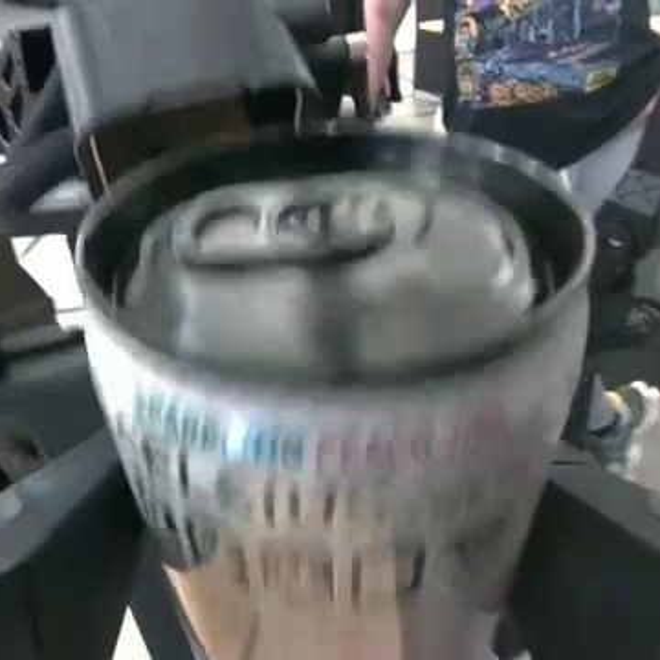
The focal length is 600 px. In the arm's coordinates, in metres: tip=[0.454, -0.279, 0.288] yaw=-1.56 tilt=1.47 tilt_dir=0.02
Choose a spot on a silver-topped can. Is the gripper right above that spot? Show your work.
Silver-topped can: at (332, 277)
Spot straight below the gripper: (309, 439)
Error right in the picture ≈ 0.003 m
Error up in the picture ≈ -0.026 m, after correcting for the viewing angle (in raw pixels, the point is above the landing spot)
Picture right, in the arm's axes = (cos(yaw), sin(yaw)) = (cos(-1.56), sin(-1.56)) = (0.011, -1.000)
Picture up, in the arm's axes = (-sin(yaw), cos(yaw)) = (1.000, 0.011)
Move = error right × picture right + error up × picture up = 0.003 × (0.011, -1.000) + (-0.026) × (1.000, 0.011) = (-0.026, -0.003) m
Target = tip + move = (0.454, -0.279) + (-0.026, -0.003) = (0.428, -0.282) m
Length of the move = √((-0.026)² + (-0.003)²) = 0.026 m
Lined up (within 0.02 m)? 0.026 ≥ 0.02, so no
